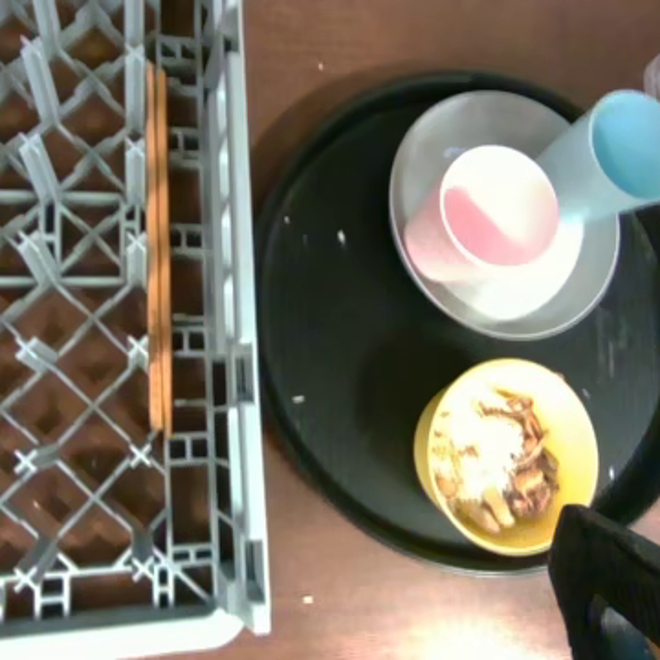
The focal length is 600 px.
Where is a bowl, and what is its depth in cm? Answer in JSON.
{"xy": [521, 376], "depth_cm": 40.0}
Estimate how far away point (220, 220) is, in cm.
34.4
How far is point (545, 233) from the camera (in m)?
0.357
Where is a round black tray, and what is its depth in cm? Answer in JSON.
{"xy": [365, 349], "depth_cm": 41.6}
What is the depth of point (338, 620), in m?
0.387
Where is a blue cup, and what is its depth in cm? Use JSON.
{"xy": [615, 164], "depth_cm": 39.1}
